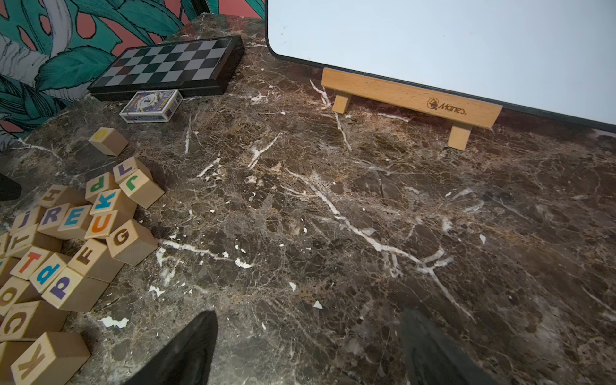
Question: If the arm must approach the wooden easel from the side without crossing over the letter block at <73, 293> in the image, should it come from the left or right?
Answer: right

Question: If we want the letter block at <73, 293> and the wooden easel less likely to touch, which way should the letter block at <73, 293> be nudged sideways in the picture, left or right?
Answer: left

